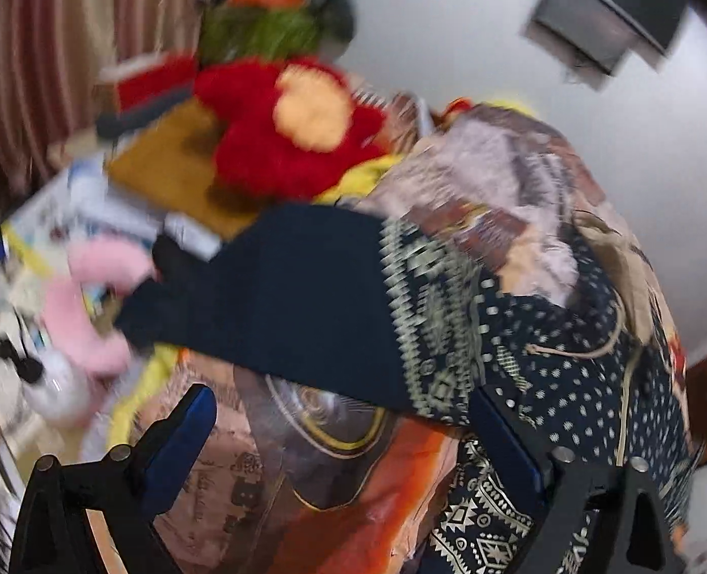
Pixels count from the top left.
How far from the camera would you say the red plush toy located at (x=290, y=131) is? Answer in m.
Approximately 0.332 m.

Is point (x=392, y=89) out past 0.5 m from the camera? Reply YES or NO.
YES.

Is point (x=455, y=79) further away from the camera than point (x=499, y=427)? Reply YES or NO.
YES.

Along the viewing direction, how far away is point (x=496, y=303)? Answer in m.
Approximately 0.275 m.

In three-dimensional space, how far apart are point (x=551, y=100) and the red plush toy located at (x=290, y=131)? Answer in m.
Approximately 1.313 m.

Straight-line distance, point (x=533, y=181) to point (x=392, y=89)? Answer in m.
Approximately 1.121 m.

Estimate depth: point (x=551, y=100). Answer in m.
Approximately 0.976 m.

